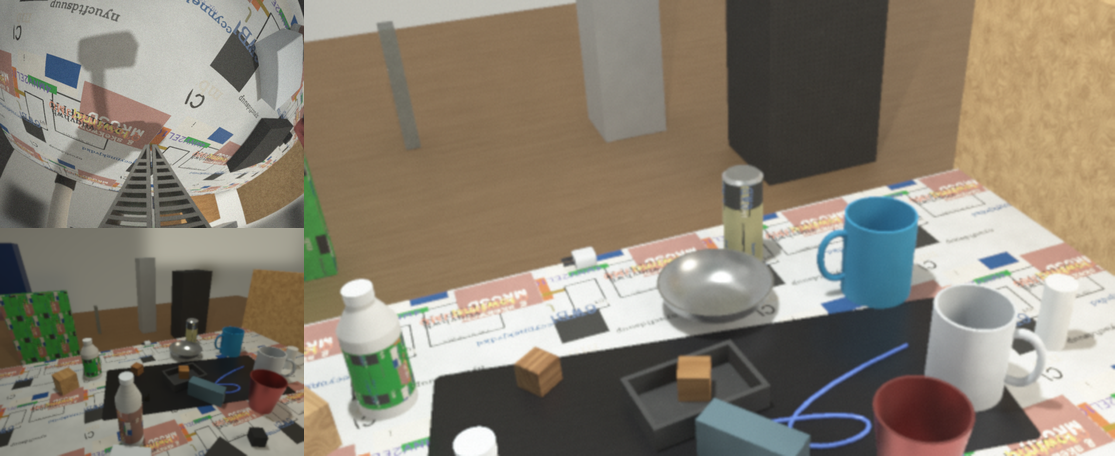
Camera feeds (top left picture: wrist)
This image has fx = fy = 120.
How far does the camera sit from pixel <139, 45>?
The depth is 9 centimeters.
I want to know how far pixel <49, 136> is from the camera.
It's about 16 centimeters away.
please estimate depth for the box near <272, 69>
Its depth is about 7 centimeters.
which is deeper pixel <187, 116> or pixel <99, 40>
The more distant is pixel <187, 116>.
